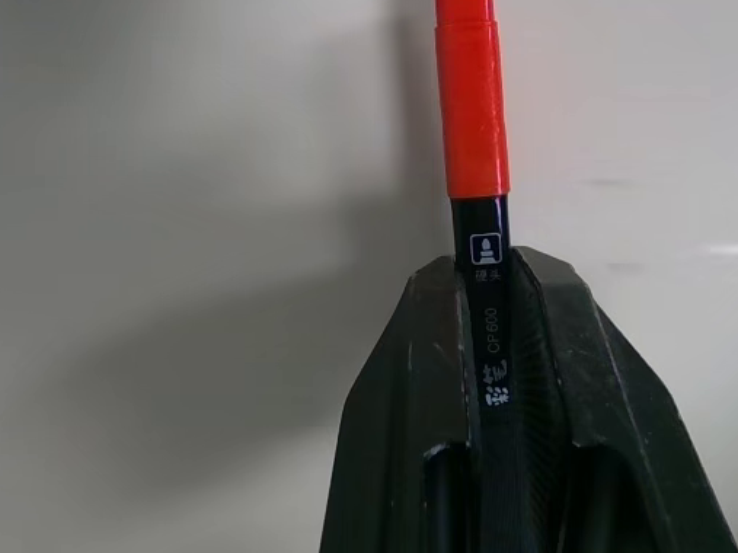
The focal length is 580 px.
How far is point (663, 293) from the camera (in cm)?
11.5
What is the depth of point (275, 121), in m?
0.109
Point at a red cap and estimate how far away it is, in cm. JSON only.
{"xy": [473, 86], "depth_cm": 9.3}
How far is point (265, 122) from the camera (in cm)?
10.9
